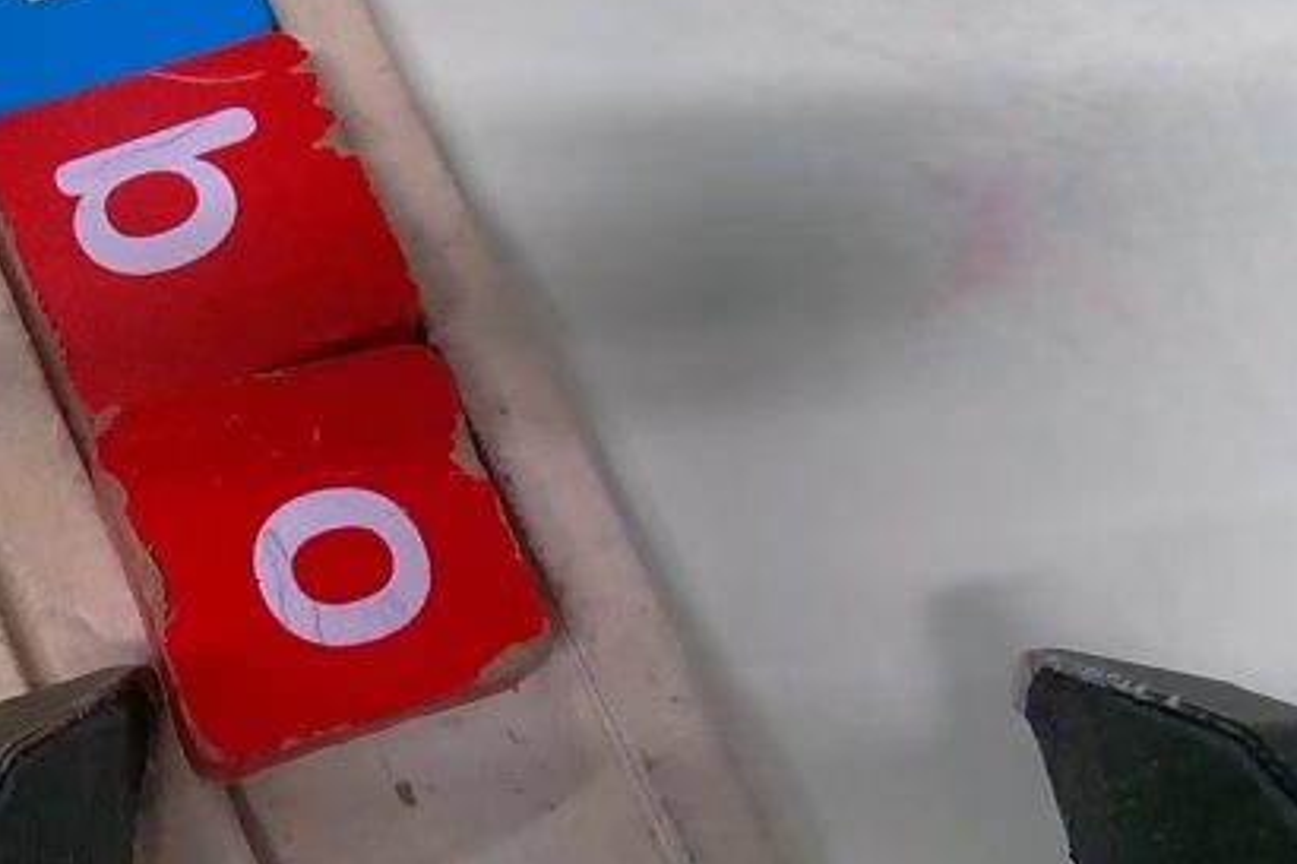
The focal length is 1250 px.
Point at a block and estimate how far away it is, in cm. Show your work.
Pixel: (327, 568)
Opposite edges: (144, 605), (496, 489)
Span in pixels = √((496 − 144)² + (605 − 489)²) = 371 px
Real span ≈ 3.2 cm
Distance = focal length × real span / span in pixels = 1250 × 3.2 / 371 = 10.8 cm
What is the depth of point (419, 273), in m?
0.129
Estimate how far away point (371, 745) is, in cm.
11.6
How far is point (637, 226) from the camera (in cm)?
14.0
